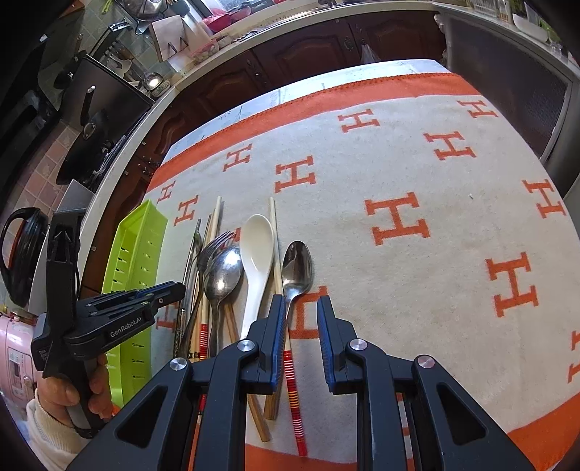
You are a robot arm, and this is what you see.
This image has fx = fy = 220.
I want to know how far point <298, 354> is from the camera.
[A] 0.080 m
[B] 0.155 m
[B]
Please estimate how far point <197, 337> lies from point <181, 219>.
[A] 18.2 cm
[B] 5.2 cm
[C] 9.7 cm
[A]
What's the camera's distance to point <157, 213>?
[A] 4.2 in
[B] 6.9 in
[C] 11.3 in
[C]
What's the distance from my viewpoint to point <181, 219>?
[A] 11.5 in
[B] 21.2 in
[A]
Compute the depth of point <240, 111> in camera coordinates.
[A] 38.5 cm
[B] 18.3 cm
[A]
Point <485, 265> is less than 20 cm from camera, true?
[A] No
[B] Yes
[B]
